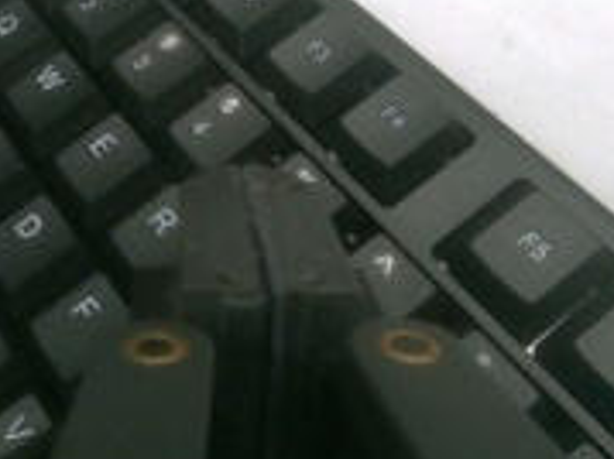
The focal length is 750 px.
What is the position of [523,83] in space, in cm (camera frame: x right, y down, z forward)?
(4.1, -2.9, 15.4)

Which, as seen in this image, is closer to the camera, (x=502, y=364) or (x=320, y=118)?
(x=502, y=364)

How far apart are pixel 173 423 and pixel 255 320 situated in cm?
1.9

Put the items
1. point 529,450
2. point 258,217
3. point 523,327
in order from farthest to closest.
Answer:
point 523,327, point 258,217, point 529,450

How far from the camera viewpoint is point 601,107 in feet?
0.50

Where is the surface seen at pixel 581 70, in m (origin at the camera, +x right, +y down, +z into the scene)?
(0.052, -0.032, 0.155)

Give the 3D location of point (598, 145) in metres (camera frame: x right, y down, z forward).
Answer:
(0.053, -0.016, 0.148)

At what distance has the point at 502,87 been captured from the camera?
0.15m

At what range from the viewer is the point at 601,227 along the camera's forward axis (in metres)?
0.12

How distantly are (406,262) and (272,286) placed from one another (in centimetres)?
4.4

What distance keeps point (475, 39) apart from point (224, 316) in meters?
0.11

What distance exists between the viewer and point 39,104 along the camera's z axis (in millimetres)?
131

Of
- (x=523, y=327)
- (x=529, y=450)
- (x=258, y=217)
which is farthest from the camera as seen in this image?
(x=523, y=327)

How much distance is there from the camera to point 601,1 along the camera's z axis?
0.527 ft

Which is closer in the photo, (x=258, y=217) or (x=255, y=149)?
(x=258, y=217)

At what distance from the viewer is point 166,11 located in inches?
5.58

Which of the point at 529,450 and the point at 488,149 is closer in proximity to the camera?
the point at 529,450

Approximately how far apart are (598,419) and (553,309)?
0.01 metres

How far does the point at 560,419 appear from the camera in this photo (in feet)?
0.36

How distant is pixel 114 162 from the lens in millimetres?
126

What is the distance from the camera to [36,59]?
13.6 cm

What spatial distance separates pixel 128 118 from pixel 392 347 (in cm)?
8.1

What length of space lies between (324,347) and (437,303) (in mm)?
41
